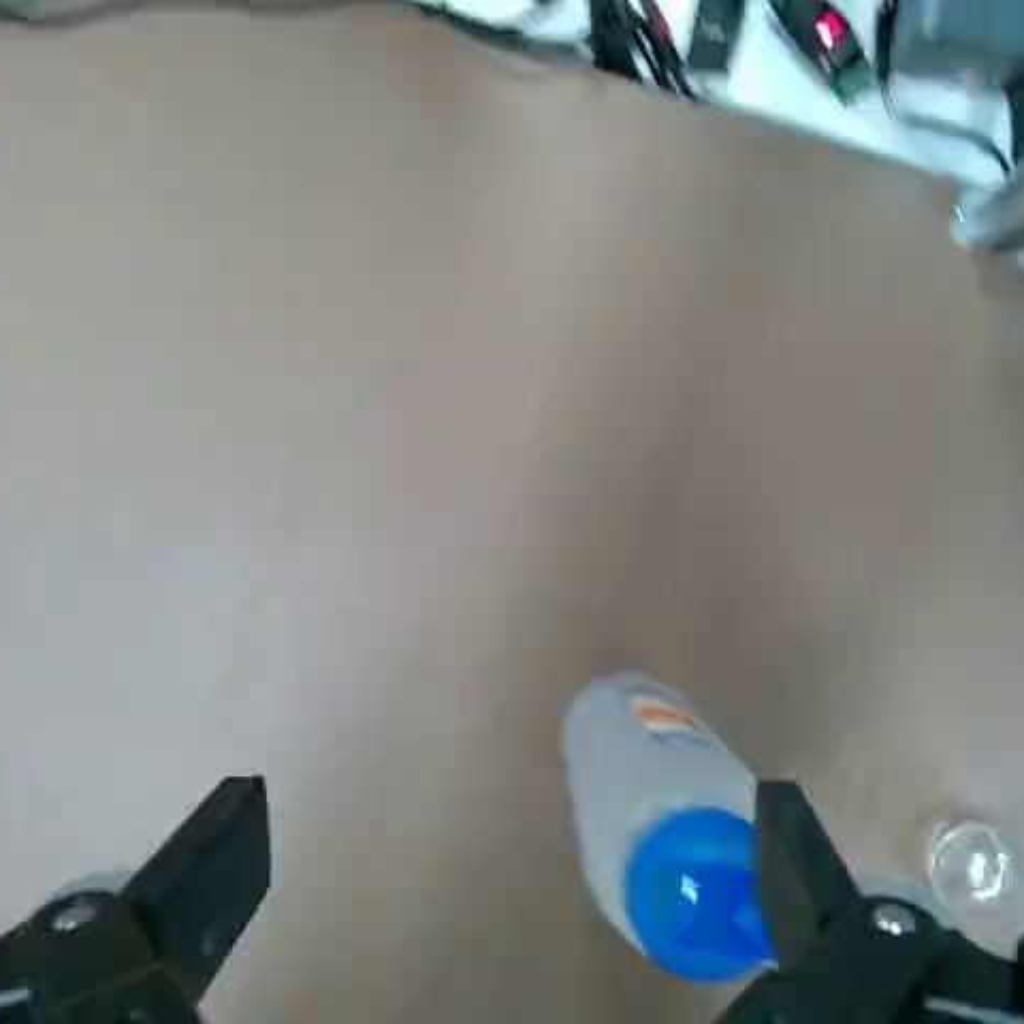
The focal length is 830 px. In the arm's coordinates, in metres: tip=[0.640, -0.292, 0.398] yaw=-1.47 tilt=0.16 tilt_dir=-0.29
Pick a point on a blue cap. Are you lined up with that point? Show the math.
Blue cap: pixel (696, 918)
Where the gripper would land: (521, 613)
Offset right in the picture ≈ 0.066 m
Offset up in the picture ≈ -0.098 m
Picture right, in the arm's axes = (cos(yaw), sin(yaw)) = (cos(-1.47), sin(-1.47)) = (0.101, -0.995)
Picture up, in the arm's axes = (-sin(yaw), cos(yaw)) = (0.995, 0.101)
Move = offset right · picture right + offset up · picture up = 0.066 · (0.101, -0.995) + (-0.098) · (0.995, 0.101) = (-0.091, -0.076) m
Target = tip + move = (0.640, -0.292) + (-0.091, -0.076) = (0.549, -0.368) m
Length of the move = √((-0.091)² + (-0.076)²) = 0.119 m
Lined up (within 0.02 m)? 0.119 ≥ 0.02, so no
